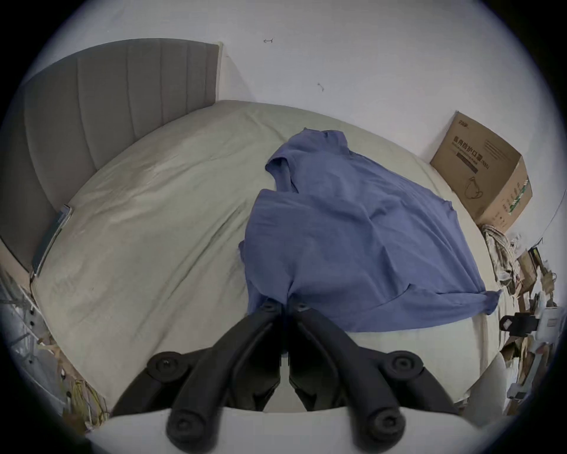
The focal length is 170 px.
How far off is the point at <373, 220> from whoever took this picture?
Looks like 255 millimeters.
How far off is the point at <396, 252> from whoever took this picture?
Looks like 215 millimeters.
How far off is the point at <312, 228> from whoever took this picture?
Looks like 209 millimeters.
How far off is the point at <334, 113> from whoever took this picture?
Looks like 801 millimeters.
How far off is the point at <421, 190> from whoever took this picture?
Looks like 398 millimeters.
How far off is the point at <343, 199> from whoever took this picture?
Looks like 260 millimeters.
